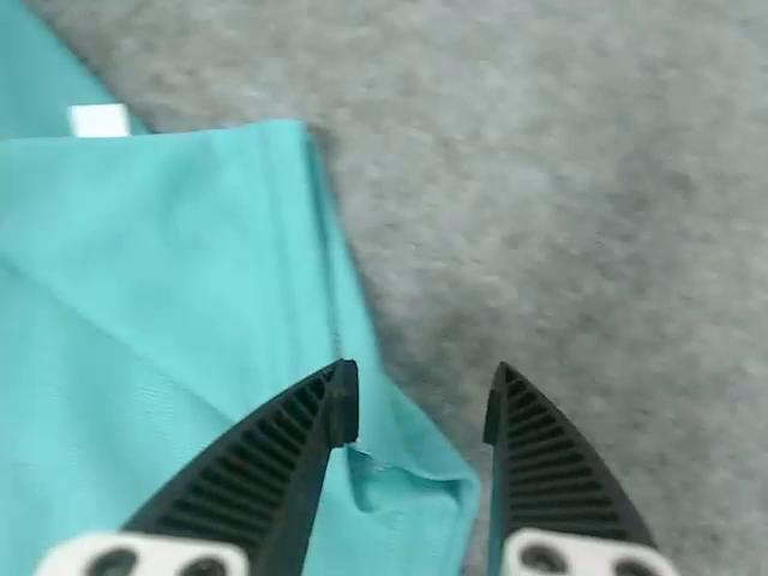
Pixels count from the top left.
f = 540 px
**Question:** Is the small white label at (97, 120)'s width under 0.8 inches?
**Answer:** yes

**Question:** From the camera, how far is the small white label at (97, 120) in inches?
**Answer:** approx. 6.6 inches

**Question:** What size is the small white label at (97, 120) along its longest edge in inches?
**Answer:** approx. 0.7 inches

